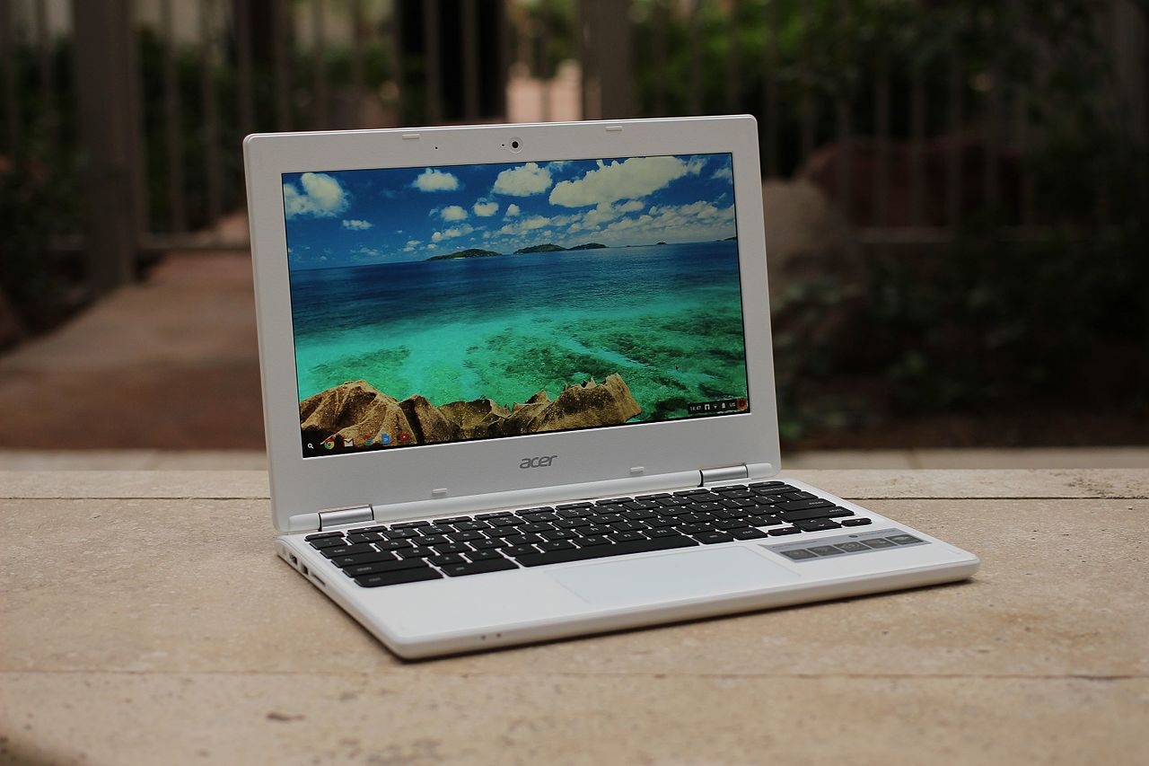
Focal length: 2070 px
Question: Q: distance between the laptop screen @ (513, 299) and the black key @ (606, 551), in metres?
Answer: 0.154

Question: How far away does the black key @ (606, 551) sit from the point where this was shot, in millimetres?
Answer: 991

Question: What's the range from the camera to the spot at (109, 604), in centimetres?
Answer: 96.6

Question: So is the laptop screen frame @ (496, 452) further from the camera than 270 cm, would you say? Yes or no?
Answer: no

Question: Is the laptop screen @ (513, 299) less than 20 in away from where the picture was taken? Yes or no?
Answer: no

